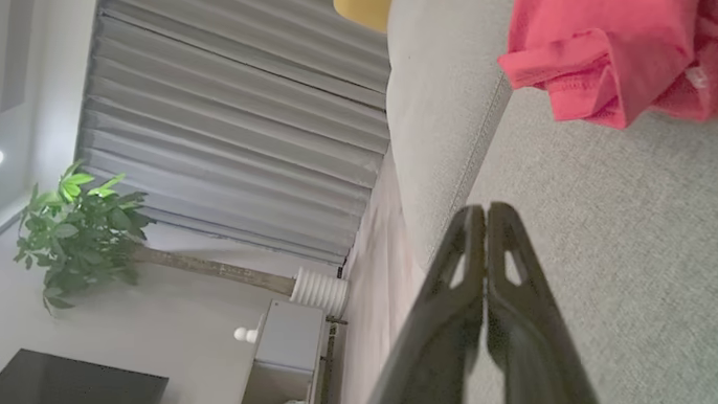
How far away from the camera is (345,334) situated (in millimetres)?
3239

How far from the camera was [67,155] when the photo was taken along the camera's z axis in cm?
406.8

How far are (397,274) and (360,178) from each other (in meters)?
1.808

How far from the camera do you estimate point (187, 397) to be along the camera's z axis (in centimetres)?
299.3

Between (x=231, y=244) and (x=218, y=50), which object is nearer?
(x=218, y=50)

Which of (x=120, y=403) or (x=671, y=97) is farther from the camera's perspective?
(x=120, y=403)

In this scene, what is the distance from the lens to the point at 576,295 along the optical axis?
0.202 m

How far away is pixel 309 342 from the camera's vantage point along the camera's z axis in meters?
3.099

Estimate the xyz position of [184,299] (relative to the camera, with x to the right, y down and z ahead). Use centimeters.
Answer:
(-106.9, 61.4, 361.7)

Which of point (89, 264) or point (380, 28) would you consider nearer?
point (380, 28)

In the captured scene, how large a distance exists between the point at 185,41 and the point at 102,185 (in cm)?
107.0

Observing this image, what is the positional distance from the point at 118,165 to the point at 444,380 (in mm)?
4424

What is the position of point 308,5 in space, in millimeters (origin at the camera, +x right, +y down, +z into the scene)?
(-333, -1325, 3580)

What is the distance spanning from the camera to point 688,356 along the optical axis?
5.51 inches

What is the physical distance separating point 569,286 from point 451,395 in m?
0.163

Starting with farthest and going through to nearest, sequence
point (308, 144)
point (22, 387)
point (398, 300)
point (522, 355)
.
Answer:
point (308, 144) → point (22, 387) → point (398, 300) → point (522, 355)

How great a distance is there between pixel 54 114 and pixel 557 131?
14.032 feet

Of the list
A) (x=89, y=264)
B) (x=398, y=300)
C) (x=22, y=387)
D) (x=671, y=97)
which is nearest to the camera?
(x=671, y=97)

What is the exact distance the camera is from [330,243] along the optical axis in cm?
435.8

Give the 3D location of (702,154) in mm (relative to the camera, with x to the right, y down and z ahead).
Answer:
(114, -16, 152)

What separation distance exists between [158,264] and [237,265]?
1.559 feet

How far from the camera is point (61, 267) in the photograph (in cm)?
340.3

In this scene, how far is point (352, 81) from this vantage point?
3788mm
